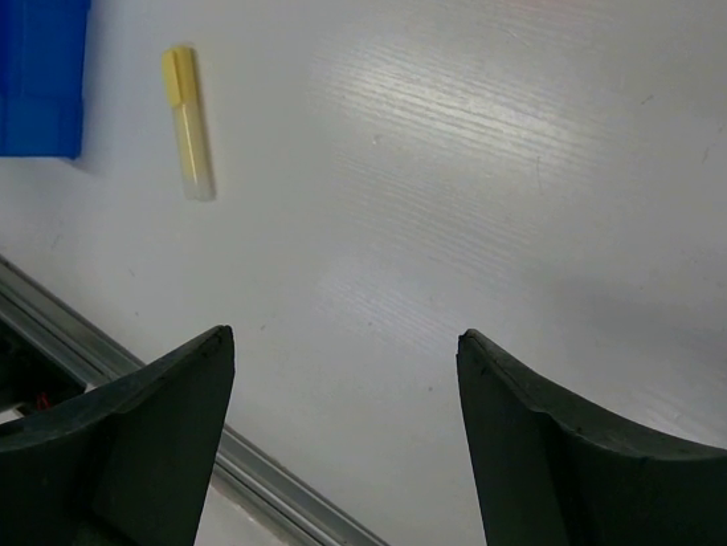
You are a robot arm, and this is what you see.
distance from camera to the pale yellow marker seen at (188, 123)? Reply in plain English.
=> The pale yellow marker seen at (188, 123) lies at roughly 40.3 centimeters from the camera.
Range to the point at (86, 249)? Reply in plain English.
=> Seen from the camera, the point at (86, 249) lies at a depth of 52.4 centimeters.
Is the camera more than 7.2 centimeters away from the point at (505, 406)?
=> Yes.
Is the distance from the camera to the point at (517, 248) greater than the distance to the point at (335, 221)?
=> No.
The point at (311, 302) is how far from the camera? Reply in plain English.
=> The z-distance from the camera to the point at (311, 302) is 38.7 centimeters.
Does the camera see the point at (670, 370) at a greater distance than the point at (412, 509)?
=> No.
Estimate, in the real 3D scene, the distance from the point at (412, 509) to the pale yellow marker seen at (188, 123). Reply in plain English.
=> The Euclidean distance from the point at (412, 509) to the pale yellow marker seen at (188, 123) measures 33.6 centimeters.
